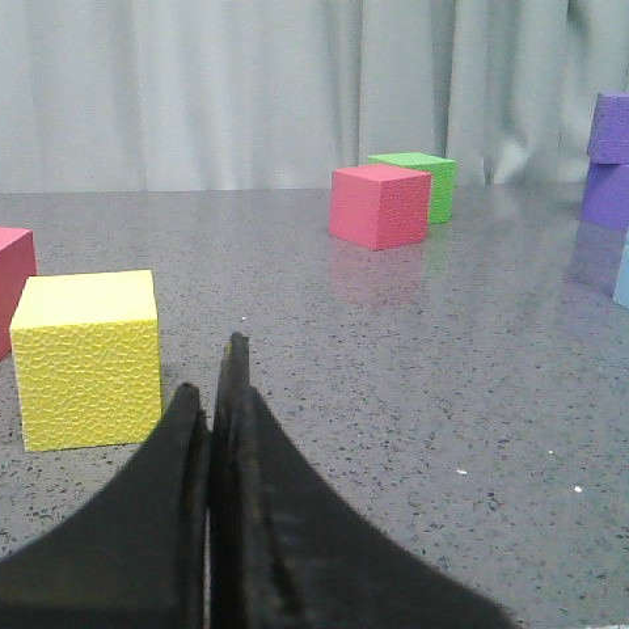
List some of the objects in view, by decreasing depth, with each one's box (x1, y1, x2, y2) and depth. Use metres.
green cube: [368, 152, 456, 224], 0.612 m
red cube: [329, 164, 431, 250], 0.535 m
yellow cube: [10, 270, 161, 451], 0.265 m

